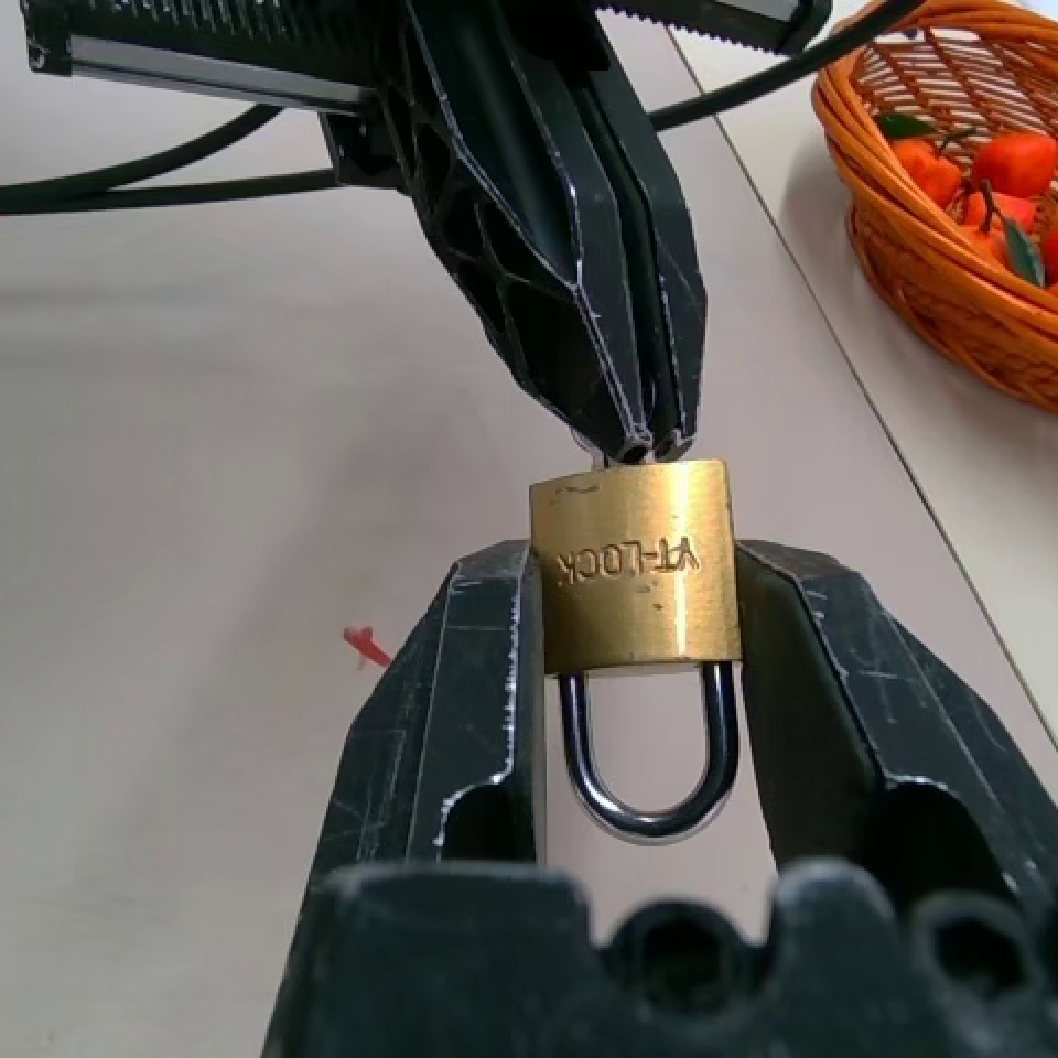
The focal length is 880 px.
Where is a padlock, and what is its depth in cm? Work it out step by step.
Position in the image: (633, 541)
Opposite edges: (626, 469), (658, 840)
Apparent span = √((658 - 626)² + (840 - 469)²) = 372 px
True span ≈ 4.3 cm
Depth = focal length · true span / apparent span = 880 · 4.3 / 372 = 10.2 cm
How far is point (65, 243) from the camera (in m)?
0.267
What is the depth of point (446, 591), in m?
0.089
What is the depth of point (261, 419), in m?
0.257
